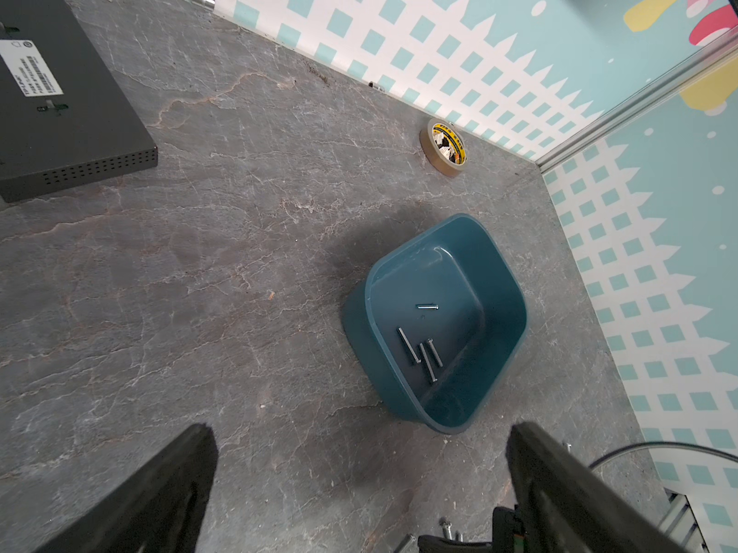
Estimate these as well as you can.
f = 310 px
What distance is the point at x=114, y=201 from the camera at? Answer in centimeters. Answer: 23 cm or so.
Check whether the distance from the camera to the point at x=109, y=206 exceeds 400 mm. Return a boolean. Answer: false
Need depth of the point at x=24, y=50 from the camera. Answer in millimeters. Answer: Depth: 207 mm.
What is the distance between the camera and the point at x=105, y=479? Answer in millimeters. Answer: I'd estimate 185 mm.
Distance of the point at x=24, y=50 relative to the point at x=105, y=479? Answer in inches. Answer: It's about 11 in.
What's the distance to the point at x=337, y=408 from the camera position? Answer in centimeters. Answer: About 28 cm.
